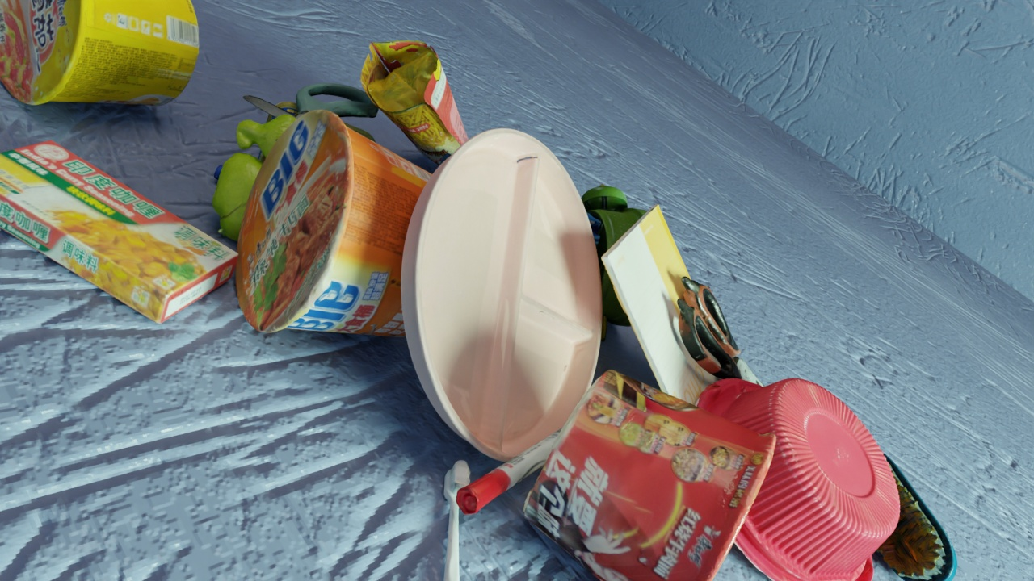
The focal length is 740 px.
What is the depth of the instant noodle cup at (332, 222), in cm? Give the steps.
Opposite edges: (328, 111), (328, 331)
Physical span across the line of sight ≈ 15.3 cm
Span in the image = 331 - 111 = 220 px
Distance from the camera = focal length · physical span / span in the image = 740 · 15.3 / 220 = 51.5 cm
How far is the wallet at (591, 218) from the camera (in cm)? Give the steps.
Opposite edges: (446, 157), (600, 239)
Physical span across the line of sight ≈ 16.0 cm
Span in the image = √((600 - 446)² + (239 - 157)²) = 174 px
Distance from the camera = focal length · physical span / span in the image = 740 · 16.0 / 174 = 68.0 cm
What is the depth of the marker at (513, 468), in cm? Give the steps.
Opposite edges: (456, 497), (558, 436)
Physical span across the line of sight ≈ 7.8 cm
Span in the image = √((558 - 456)² + (497 - 436)²) = 119 px
Distance from the camera = focal length · physical span / span in the image = 740 · 7.8 / 119 = 48.5 cm
